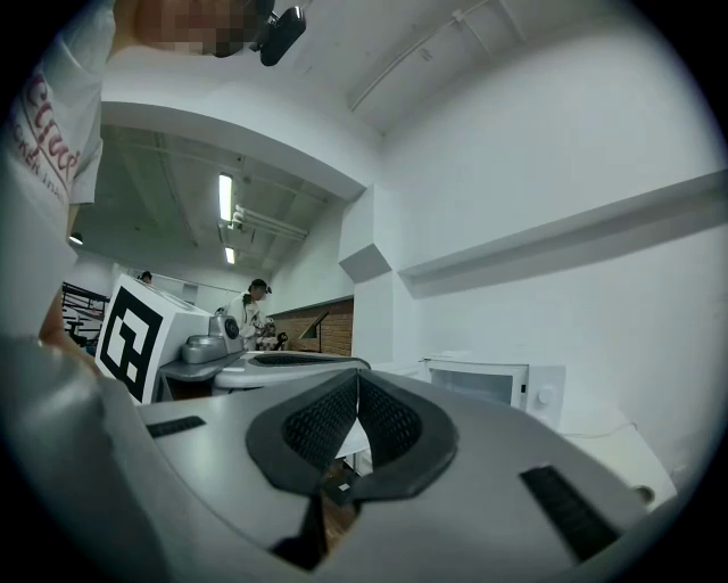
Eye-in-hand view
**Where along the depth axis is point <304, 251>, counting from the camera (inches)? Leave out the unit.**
117.4

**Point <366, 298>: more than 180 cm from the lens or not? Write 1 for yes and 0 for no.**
0

